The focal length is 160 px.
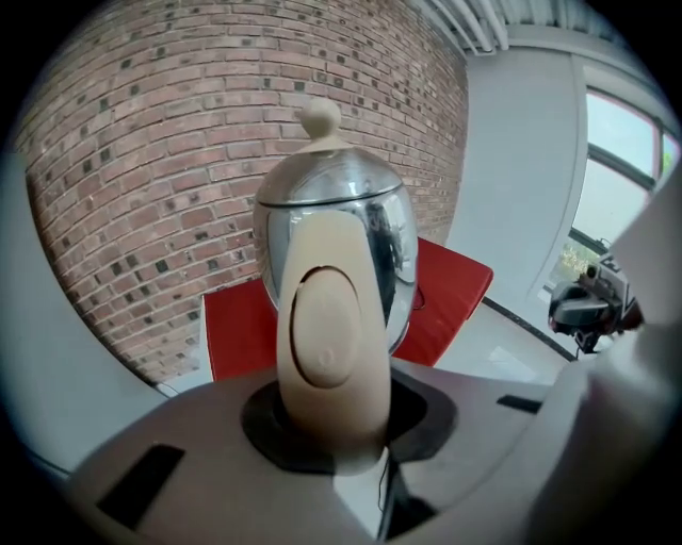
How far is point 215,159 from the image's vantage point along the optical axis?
1.150ft

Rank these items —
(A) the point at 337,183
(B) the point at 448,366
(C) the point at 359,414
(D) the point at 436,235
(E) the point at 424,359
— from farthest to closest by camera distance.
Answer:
(D) the point at 436,235, (B) the point at 448,366, (E) the point at 424,359, (A) the point at 337,183, (C) the point at 359,414

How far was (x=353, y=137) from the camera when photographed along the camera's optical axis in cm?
55.9

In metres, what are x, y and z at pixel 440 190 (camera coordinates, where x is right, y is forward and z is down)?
(0.814, 1.106, -0.689)

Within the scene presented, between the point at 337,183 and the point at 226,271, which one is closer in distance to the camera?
the point at 337,183

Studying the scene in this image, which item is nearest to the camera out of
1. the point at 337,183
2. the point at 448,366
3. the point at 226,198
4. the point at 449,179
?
the point at 337,183

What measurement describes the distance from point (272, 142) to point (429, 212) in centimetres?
119.0

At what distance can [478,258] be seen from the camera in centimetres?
138.4

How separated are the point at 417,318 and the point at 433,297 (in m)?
0.124

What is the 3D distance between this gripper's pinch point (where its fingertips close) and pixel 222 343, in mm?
436

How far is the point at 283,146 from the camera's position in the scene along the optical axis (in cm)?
44.8

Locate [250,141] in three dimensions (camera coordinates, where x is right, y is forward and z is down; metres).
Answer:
(-0.286, 0.382, -0.422)

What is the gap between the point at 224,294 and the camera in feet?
1.719

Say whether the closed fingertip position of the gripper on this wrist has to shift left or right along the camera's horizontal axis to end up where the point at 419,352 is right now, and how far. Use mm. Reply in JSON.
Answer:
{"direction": "right", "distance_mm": 183}

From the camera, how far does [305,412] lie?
5.6cm

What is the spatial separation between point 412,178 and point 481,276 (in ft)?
2.281

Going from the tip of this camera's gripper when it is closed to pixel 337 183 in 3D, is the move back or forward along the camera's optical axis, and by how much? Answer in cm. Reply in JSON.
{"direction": "back", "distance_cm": 2.3}

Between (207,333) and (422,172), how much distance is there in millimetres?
1369

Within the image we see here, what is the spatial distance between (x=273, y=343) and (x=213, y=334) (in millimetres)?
196

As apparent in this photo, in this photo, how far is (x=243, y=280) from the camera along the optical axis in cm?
58.6

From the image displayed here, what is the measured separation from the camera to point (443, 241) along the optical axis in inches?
61.82

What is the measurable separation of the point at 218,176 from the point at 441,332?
2.644 feet

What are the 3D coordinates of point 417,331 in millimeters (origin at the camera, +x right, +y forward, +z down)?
(206, 399, 158)

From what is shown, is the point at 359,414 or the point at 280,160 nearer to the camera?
the point at 359,414

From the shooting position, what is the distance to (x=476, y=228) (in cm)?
131.6

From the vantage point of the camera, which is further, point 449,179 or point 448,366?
point 449,179

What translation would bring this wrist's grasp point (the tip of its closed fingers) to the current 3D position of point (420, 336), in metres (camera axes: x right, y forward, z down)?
(0.201, 0.274, 0.114)
